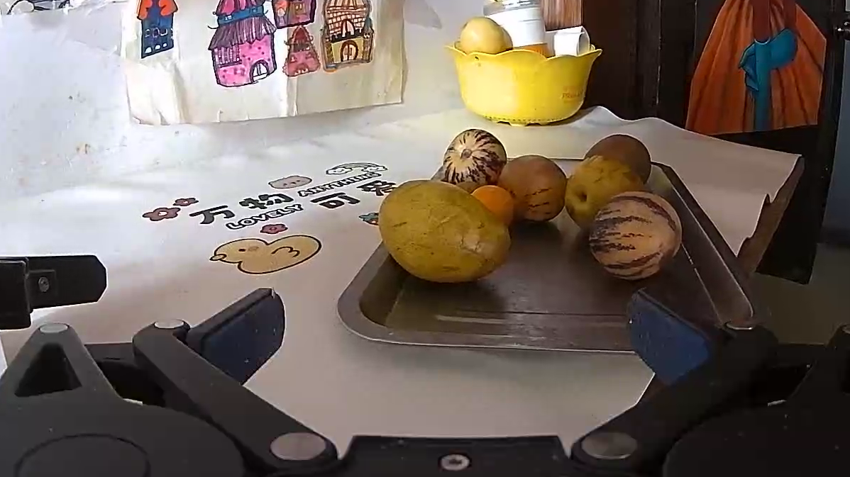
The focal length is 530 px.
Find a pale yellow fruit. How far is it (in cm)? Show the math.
Location: (483, 35)
Edges: (459, 34), (509, 36)
Size in the image = sqrt((509 - 459)**2 + (36 - 34)**2) = 50 px
Real size ~ 6.1 cm
Distance from the camera = focal length * real size / size in the image = 530 * 6.1 / 50 = 64.7 cm
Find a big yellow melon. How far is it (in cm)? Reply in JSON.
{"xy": [443, 240], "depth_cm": 26.3}
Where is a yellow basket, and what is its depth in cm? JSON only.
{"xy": [523, 88], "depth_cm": 64.2}
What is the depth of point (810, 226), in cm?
133.7
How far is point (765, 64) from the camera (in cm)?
105.3
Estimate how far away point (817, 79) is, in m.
1.161
